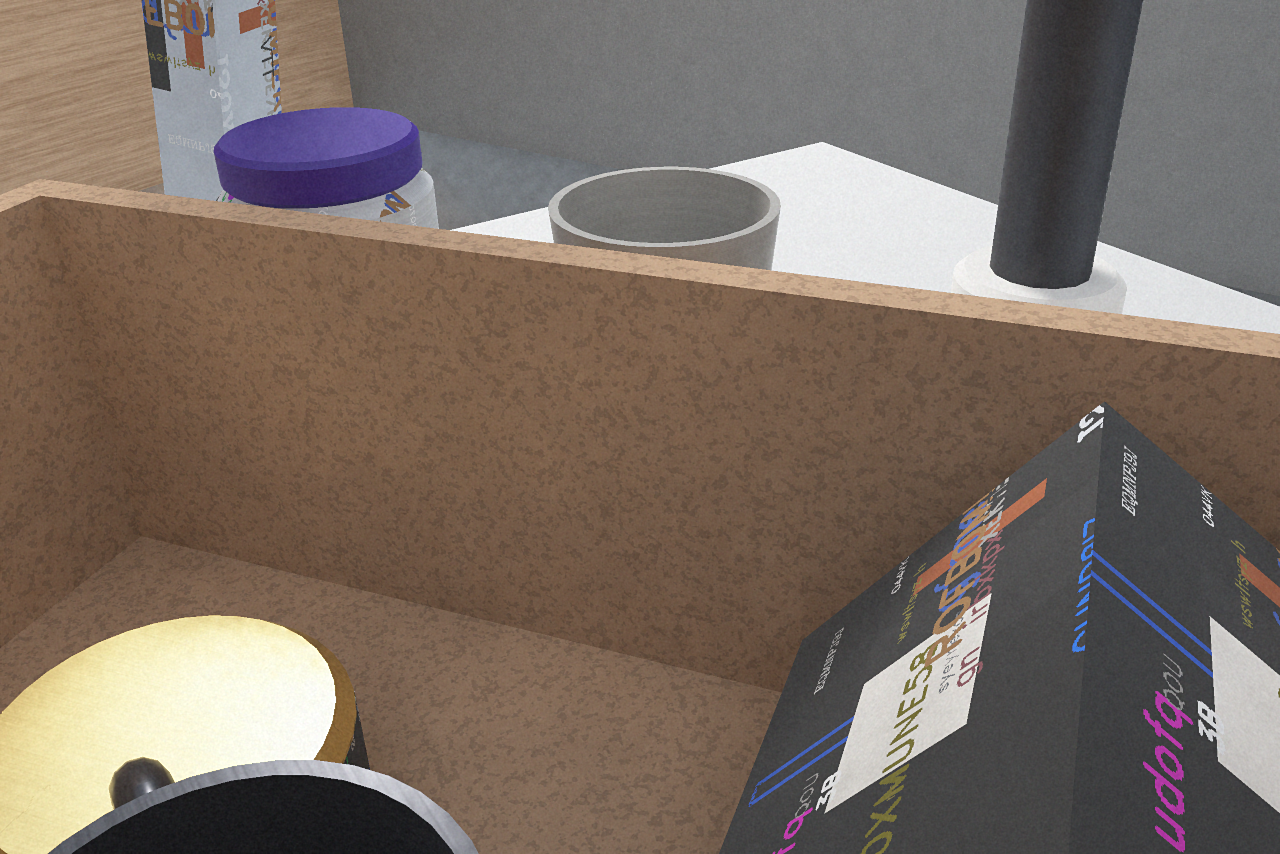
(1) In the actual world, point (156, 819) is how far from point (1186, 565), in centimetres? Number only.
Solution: 16.7
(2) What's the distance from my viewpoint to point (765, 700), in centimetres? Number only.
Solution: 31.1
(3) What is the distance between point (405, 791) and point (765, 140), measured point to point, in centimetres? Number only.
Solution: 319.3
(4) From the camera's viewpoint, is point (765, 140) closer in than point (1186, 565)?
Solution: no
